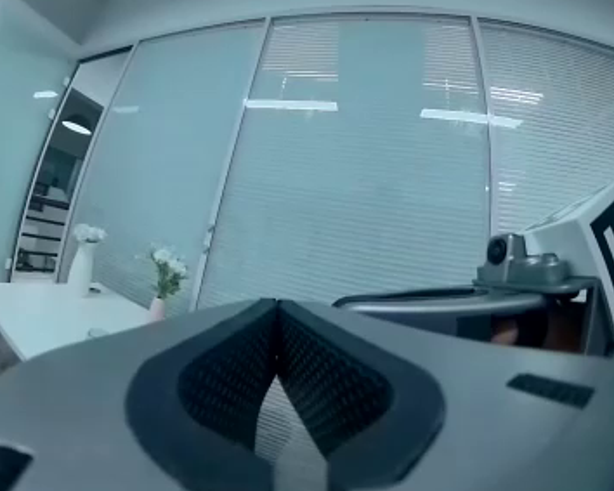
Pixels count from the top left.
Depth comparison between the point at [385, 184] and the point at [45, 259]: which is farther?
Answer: point at [45, 259]
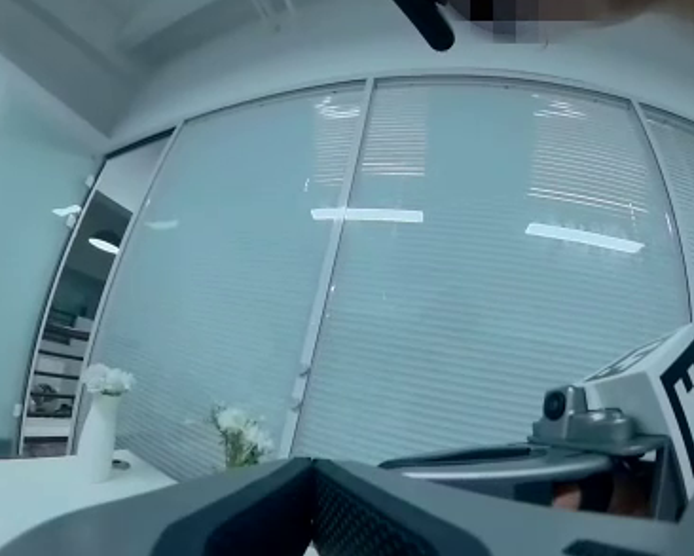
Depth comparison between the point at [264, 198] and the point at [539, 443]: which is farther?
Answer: point at [264, 198]
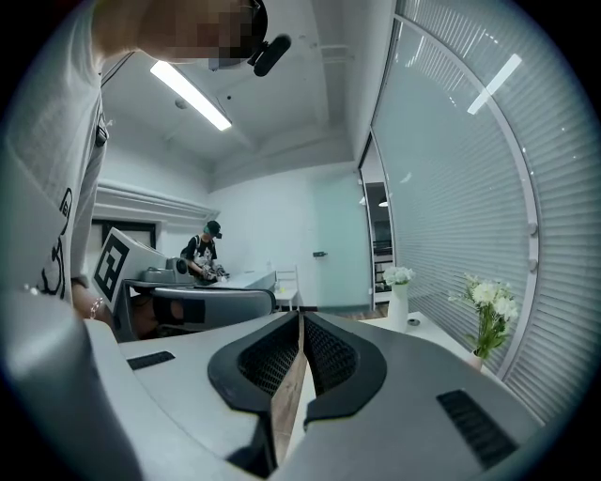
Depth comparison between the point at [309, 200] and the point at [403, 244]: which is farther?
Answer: point at [309, 200]
